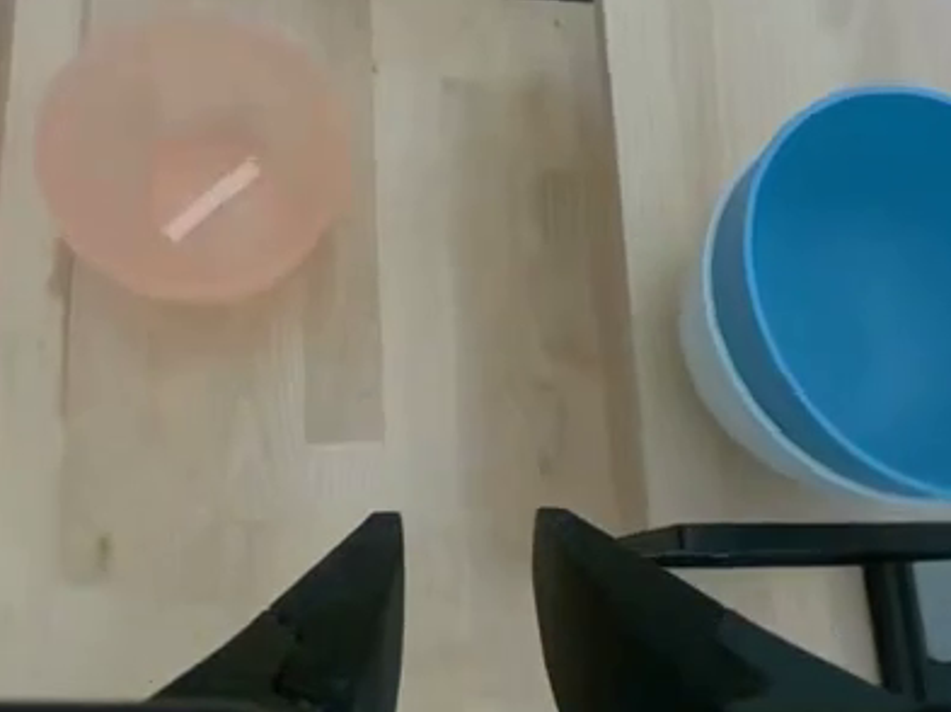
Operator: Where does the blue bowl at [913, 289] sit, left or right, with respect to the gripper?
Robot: right
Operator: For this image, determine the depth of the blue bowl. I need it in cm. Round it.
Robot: 32
